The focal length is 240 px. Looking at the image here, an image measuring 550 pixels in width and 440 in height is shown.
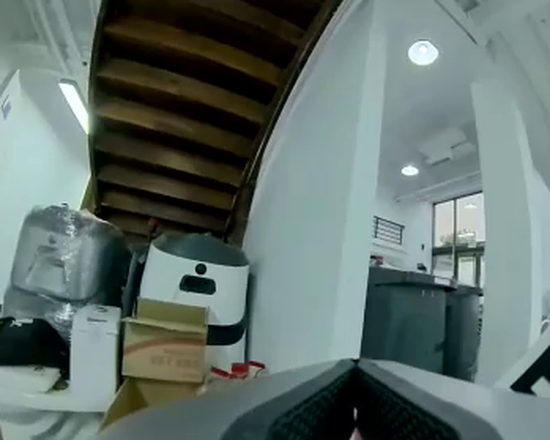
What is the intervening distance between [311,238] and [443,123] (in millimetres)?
5885

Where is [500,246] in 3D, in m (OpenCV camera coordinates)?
(1.040, 0.107, 0.784)

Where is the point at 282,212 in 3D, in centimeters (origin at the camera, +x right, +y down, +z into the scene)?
(3.9, -4.1, 126.9)

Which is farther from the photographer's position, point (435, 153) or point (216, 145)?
point (435, 153)

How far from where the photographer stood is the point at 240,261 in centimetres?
127.9

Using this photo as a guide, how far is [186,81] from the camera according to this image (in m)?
1.511

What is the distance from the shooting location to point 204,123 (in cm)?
174.7

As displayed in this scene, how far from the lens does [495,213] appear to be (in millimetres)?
846

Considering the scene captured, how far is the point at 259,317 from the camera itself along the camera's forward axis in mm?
1260

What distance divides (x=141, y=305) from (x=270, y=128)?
138.3 cm

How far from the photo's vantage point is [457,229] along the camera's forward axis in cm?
567.8

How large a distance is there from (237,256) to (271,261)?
183 mm

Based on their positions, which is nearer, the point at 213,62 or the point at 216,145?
the point at 213,62

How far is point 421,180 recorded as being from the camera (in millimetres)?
6654

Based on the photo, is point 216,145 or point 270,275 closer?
point 270,275

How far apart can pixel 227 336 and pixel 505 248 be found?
1414mm

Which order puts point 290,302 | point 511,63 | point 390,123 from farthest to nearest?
point 390,123
point 511,63
point 290,302

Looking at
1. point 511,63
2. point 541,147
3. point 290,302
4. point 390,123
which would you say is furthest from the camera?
point 390,123

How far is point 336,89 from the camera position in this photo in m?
1.003

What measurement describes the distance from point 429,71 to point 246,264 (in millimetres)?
4903

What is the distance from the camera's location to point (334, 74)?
110.4cm

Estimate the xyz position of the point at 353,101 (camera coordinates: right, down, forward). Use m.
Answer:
(0.257, -0.431, 0.786)

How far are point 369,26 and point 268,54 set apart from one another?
71.2 centimetres
